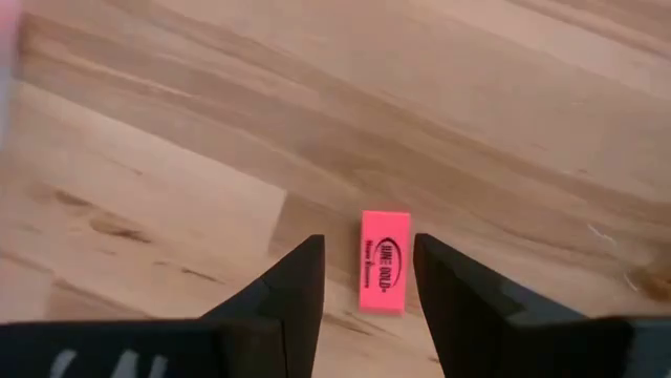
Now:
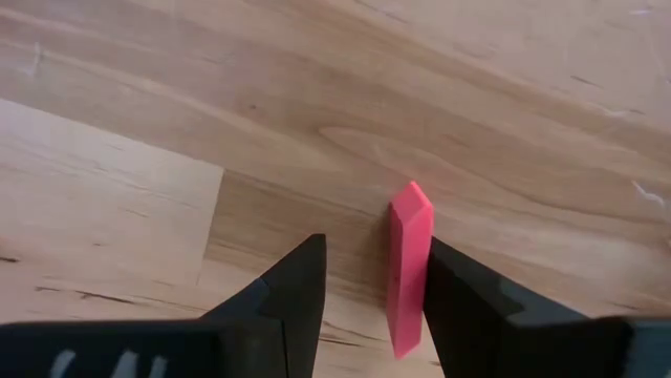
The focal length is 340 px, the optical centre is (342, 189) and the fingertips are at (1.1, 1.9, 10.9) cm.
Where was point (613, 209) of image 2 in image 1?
[573, 243]
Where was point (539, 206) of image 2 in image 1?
[513, 236]
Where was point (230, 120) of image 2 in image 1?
[294, 159]
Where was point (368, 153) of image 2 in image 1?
[385, 189]
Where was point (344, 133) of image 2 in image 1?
[369, 173]
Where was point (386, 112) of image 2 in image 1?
[398, 161]
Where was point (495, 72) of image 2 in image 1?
[474, 139]
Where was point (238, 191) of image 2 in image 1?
[295, 207]
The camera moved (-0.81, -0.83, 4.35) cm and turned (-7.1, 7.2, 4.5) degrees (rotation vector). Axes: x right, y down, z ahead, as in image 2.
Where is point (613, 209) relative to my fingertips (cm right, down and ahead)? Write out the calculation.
In image 1: (573, 243)
Lens distortion: small
With the camera's turn undone = (573, 243) rotated by (7.1, -7.2, -4.5) degrees = (515, 183)
Parallax in x = 515 - 613 = -98 px
Pixels from centre = 515 - 342 = 173 px
Depth = (focal length * move right - pixels from centre * move ahead) / parallax = (340 * (-0.81) - 173 * 4.35) / (-98) = (-275.4 - 752.55) / (-98) = -1027.95 / (-98) = 10.5 cm
Right of the camera = (x - centre x) * depth / focal length = (613 - 342) * 10.5 / 340 = 8.4 cm
Down from the camera = (y - centre y) * depth / focal length = (209 - 189) * 10.5 / 340 = 0.6 cm
Offset = (right, down, depth) - fingertips = (8.4, 0.6, 10.5) - (1.1, 1.9, 10.9) = (7.3, -1.3, -0.4) cm
Between the fingers? no
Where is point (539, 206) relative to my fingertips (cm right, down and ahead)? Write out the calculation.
In image 1: (513, 236)
Lens distortion: small
With the camera's turn undone = (513, 236) rotated by (7.1, -7.2, -4.5) degrees = (463, 181)
Parallax in x = 463 - 539 = -76 px
Pixels from centre = 463 - 342 = 121 px
Depth = (focal length * move right - pixels from centre * move ahead) / parallax = (340 * (-0.81) - 121 * 4.35) / (-76) = (-275.4 - 526.35) / (-76) = -801.75 / (-76) = 10.5 cm
Right of the camera = (x - centre x) * depth / focal length = (539 - 342) * 10.5 / 340 = 6.1 cm
Down from the camera = (y - centre y) * depth / focal length = (206 - 189) * 10.5 / 340 = 0.5 cm
Offset = (right, down, depth) - fingertips = (6.1, 0.5, 10.5) - (1.1, 1.9, 10.9) = (5.0, -1.4, -0.4) cm
Between the fingers? no
